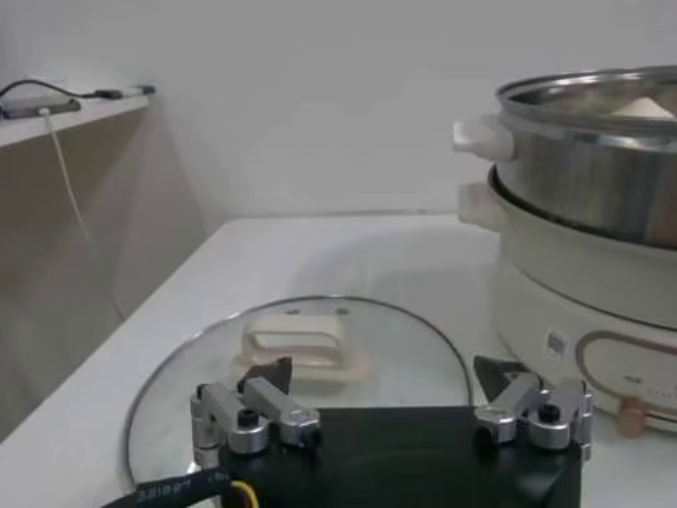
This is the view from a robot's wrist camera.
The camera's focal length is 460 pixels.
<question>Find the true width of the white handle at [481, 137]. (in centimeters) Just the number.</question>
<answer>4.4</answer>
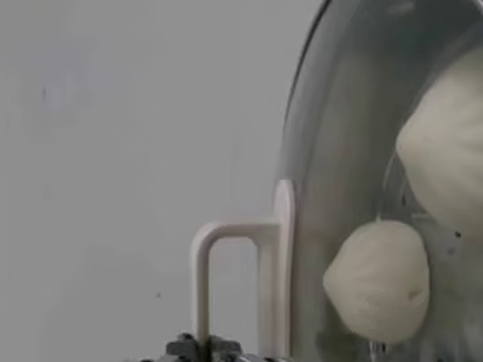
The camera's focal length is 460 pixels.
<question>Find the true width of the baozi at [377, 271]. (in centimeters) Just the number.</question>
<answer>6.1</answer>
